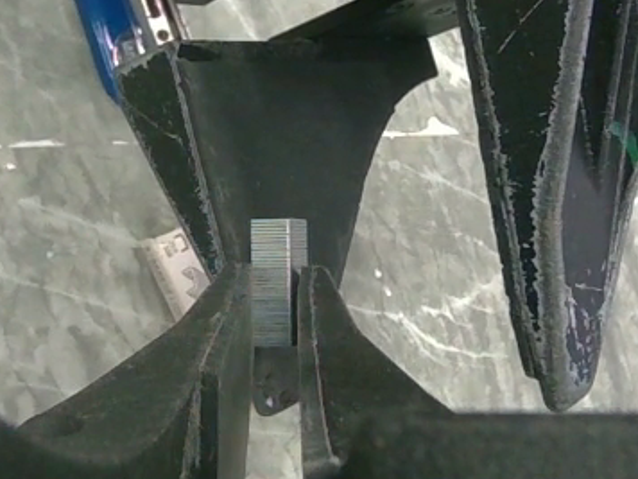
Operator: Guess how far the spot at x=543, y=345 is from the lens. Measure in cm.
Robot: About 12 cm
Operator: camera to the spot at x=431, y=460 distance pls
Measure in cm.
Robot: About 3 cm
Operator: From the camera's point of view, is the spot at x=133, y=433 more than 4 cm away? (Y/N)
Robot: Y
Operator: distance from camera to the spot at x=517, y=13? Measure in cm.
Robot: About 11 cm
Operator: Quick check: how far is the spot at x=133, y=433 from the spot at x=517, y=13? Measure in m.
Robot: About 0.08 m
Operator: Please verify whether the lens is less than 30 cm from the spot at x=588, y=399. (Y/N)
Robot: N
